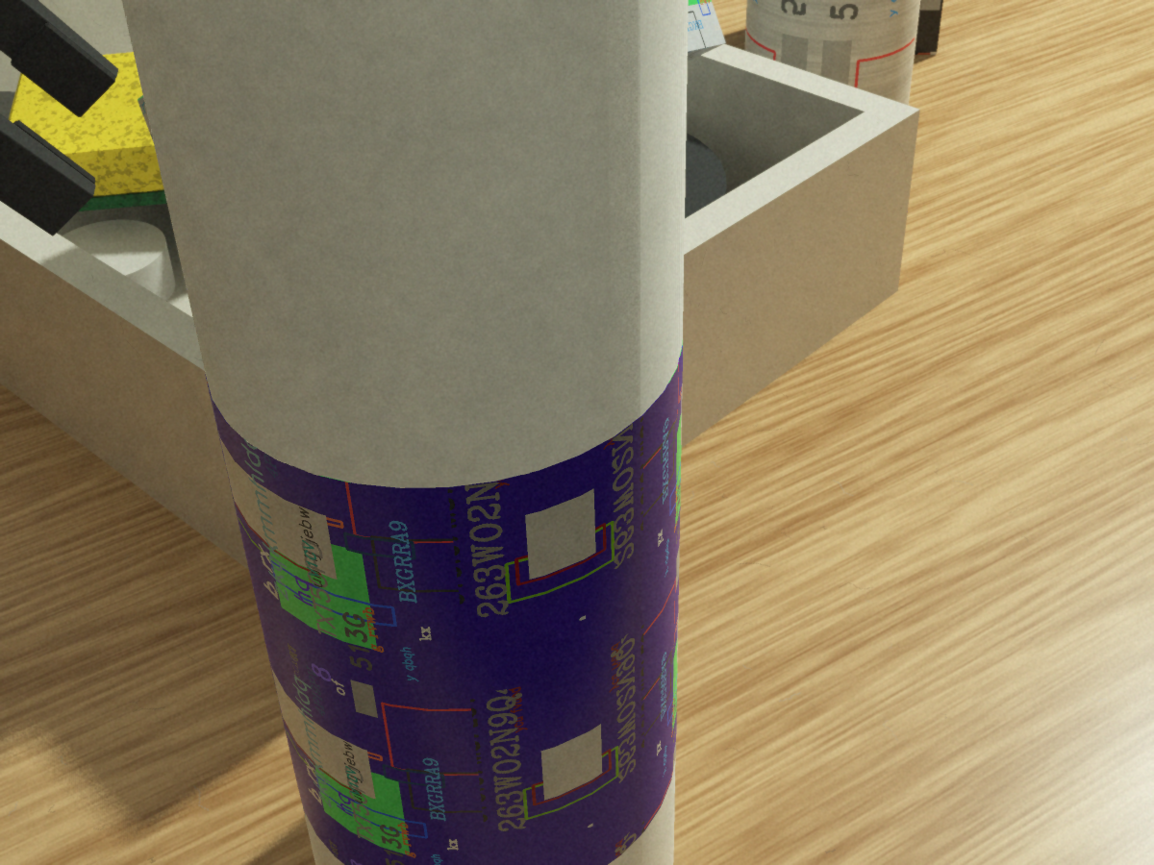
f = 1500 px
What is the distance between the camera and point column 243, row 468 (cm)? Roughly 26.2 centimeters.
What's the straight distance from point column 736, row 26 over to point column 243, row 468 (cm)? Roughly 56.9 centimeters.
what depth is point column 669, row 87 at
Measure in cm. Roughly 22.9 centimeters.
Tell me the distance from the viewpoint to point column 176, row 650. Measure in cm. Roughly 43.1 centimeters.
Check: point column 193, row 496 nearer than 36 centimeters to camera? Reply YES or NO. NO.
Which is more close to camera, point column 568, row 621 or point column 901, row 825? Point column 568, row 621.
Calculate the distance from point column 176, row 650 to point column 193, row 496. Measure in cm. Roughly 5.2 centimeters.
